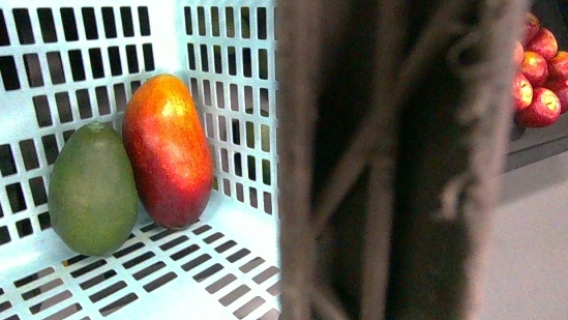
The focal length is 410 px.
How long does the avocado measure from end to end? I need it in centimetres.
8.6
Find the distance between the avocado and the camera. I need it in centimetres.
26.3
